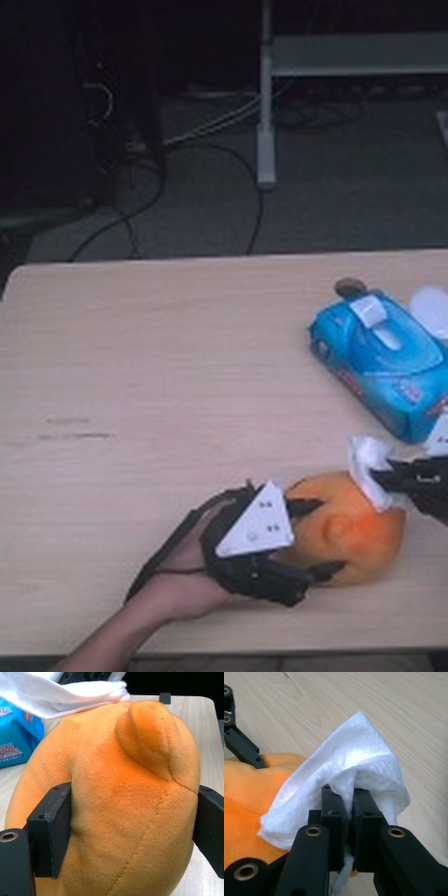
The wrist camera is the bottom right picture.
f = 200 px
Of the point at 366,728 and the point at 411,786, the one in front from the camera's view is the point at 366,728.
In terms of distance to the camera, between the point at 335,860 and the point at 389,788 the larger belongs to the point at 389,788.
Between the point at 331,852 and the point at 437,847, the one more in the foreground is the point at 331,852.
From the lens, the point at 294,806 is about 9 cm away.
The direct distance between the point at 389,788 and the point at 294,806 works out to 5 cm.
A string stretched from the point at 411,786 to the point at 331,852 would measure 20 cm.
